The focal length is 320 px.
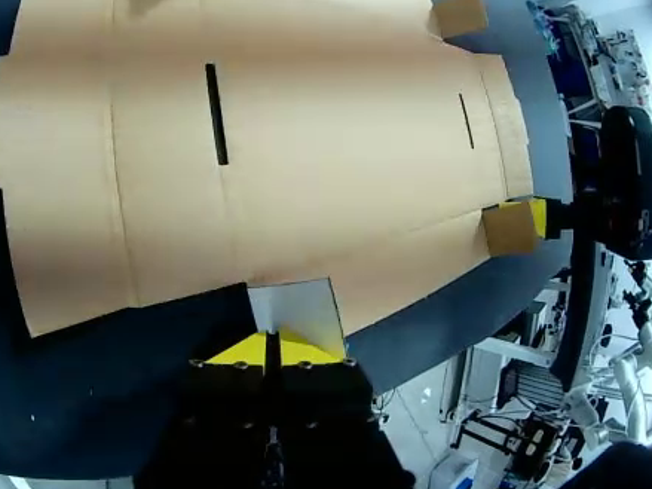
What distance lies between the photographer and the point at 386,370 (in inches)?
7.03

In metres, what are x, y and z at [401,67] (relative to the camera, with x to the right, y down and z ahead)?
(0.052, -0.109, 0.172)

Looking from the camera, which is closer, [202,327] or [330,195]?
[202,327]

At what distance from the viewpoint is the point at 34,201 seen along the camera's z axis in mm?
75

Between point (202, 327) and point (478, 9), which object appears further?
point (478, 9)

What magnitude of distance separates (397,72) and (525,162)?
162 millimetres

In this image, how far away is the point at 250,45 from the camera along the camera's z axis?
0.384 ft

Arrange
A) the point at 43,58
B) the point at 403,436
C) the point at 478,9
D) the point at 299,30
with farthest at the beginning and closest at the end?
the point at 403,436 → the point at 478,9 → the point at 299,30 → the point at 43,58

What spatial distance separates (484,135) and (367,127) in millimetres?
139

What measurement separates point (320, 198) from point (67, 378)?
0.14 meters

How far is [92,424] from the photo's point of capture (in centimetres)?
8.8

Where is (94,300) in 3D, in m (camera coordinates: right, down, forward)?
(-0.083, 0.023, 0.090)

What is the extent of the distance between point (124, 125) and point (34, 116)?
0.127ft

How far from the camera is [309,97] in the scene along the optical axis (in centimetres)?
13.5

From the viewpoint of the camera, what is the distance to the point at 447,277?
0.666 ft

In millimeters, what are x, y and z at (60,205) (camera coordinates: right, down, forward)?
(-93, -12, 81)

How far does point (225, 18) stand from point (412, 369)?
22.7cm

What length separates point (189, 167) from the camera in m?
0.11

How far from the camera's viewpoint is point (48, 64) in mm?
69

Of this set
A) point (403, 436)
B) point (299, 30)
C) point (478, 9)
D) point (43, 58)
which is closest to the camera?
point (43, 58)

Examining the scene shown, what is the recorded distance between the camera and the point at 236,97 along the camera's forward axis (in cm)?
11.6

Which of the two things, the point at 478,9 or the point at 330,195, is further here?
the point at 478,9

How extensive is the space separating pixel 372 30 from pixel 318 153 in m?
0.10
